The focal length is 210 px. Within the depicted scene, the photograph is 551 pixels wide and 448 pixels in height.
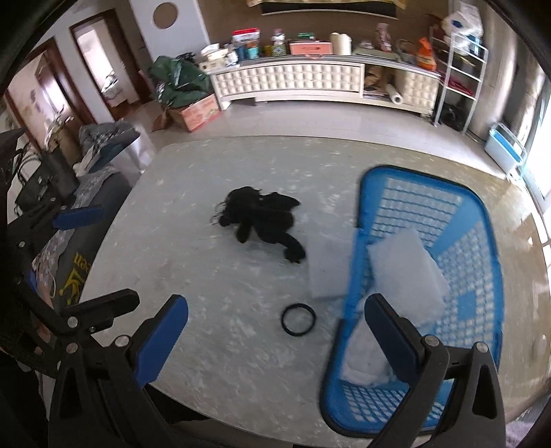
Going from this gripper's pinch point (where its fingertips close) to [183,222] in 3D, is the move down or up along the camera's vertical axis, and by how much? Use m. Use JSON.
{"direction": "up", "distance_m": 0.062}

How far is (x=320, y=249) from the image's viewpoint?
0.328 metres

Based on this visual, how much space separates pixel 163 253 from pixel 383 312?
1.303 feet

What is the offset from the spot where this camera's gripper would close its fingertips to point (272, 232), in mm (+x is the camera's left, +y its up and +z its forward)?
(8, 40, 186)

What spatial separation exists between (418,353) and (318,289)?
242 millimetres

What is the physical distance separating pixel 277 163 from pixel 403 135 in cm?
116.2

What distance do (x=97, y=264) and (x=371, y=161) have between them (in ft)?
2.297

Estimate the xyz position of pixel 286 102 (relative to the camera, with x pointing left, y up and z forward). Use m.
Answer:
(-0.071, 1.028, 1.409)

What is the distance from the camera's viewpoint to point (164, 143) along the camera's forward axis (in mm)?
1377

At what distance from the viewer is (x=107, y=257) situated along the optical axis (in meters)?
0.386

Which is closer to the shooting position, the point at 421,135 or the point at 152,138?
the point at 421,135

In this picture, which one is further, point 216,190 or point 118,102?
point 118,102

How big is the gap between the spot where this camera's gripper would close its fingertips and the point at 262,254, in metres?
0.216

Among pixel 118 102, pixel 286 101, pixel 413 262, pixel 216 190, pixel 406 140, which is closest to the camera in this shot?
pixel 413 262

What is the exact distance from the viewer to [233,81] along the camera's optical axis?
1264 mm

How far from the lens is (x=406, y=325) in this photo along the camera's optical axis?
71mm

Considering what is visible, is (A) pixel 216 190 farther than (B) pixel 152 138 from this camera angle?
No

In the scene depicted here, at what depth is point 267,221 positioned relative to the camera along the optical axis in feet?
1.050

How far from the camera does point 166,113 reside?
146.5cm

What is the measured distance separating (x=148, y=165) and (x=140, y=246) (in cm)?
30.2

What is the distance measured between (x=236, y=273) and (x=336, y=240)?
0.171 m

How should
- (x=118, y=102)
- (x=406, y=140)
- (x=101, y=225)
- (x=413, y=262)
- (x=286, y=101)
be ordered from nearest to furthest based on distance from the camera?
1. (x=413, y=262)
2. (x=101, y=225)
3. (x=406, y=140)
4. (x=286, y=101)
5. (x=118, y=102)

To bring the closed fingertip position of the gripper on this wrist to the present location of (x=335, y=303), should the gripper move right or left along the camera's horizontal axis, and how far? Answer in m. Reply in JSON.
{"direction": "right", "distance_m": 0.083}

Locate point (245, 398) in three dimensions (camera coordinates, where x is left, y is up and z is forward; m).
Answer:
(0.043, -0.224, 0.222)

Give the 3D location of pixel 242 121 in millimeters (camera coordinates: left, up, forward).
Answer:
(242, 808, 1334)

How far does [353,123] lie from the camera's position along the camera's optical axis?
1189 millimetres

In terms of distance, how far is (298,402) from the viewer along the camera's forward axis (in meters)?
0.212
